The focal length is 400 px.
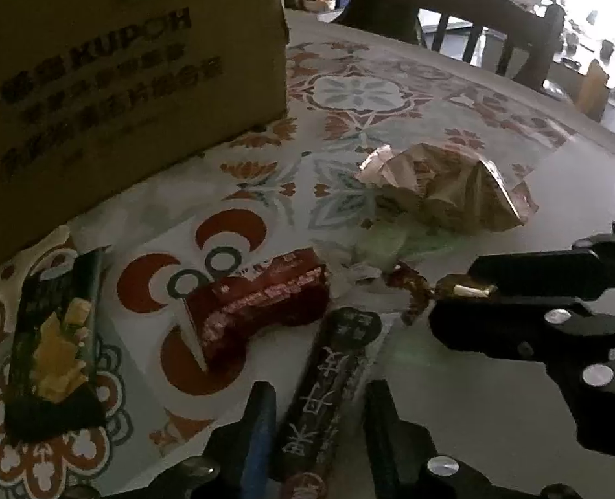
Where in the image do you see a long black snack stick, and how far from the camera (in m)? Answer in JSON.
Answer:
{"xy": [327, 397], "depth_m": 0.111}

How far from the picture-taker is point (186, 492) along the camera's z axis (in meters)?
0.065

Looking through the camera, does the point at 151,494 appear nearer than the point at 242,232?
Yes

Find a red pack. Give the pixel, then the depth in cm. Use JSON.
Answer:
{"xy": [259, 306], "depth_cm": 13.3}

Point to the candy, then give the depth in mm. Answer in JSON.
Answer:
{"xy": [453, 290], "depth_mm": 130}

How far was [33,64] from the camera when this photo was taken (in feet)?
0.456

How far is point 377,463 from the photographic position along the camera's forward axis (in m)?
0.085

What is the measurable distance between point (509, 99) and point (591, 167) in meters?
0.102

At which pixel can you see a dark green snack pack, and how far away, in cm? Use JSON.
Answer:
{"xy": [55, 345], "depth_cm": 13.1}

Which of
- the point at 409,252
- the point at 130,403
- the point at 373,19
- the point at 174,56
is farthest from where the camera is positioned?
the point at 373,19

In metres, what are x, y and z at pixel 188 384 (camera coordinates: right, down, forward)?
(-0.042, 0.047, 0.131)

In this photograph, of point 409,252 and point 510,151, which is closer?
point 409,252

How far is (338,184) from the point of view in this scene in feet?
0.679

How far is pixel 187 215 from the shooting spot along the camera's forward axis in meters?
0.196

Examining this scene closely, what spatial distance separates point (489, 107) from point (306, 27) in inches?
11.02

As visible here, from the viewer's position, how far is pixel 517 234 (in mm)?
176

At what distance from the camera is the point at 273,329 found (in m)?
0.145

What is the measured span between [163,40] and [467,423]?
0.218 meters

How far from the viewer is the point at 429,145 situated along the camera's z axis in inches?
6.56

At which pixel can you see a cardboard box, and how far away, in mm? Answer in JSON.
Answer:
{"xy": [84, 73], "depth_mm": 160}

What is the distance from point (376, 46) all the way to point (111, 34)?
29.8 centimetres

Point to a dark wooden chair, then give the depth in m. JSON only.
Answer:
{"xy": [479, 28], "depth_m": 0.465}

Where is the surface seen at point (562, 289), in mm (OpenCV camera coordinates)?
(89, 12, 118)
